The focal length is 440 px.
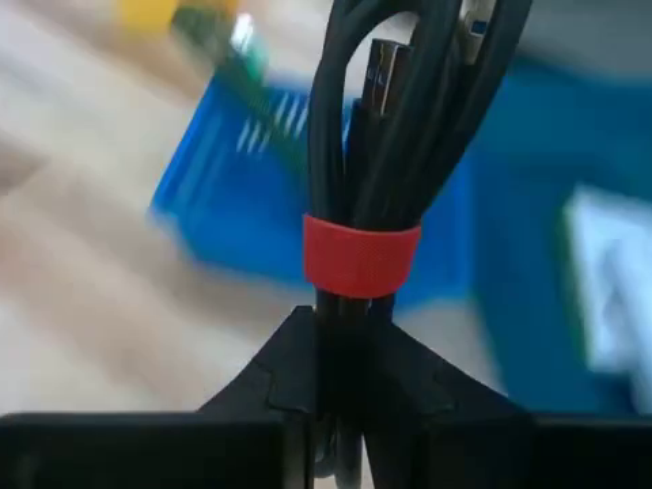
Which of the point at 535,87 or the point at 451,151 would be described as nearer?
the point at 451,151

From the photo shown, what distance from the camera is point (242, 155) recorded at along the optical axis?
29.0 cm

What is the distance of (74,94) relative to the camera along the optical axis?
0.956 ft

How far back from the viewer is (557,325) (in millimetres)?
276

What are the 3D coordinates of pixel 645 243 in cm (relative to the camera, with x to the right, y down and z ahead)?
(19.4, 0.0, 28.1)

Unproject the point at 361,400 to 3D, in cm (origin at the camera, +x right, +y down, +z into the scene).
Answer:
(0.7, 3.1, 8.9)

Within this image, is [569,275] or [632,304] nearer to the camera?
[632,304]

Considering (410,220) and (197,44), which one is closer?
(410,220)

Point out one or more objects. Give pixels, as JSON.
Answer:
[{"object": "red band", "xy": [361, 254]}]

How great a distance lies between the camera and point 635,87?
32.9 centimetres

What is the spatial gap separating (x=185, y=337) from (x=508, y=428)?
0.206 m

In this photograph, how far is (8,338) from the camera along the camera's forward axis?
0.670ft

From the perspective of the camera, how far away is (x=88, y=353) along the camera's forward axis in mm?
210

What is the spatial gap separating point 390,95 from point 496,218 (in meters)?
0.253

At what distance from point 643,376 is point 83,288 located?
0.996 ft

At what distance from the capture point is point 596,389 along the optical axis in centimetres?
25.9

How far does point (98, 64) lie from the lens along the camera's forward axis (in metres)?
0.310

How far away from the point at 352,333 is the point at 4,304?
210 mm
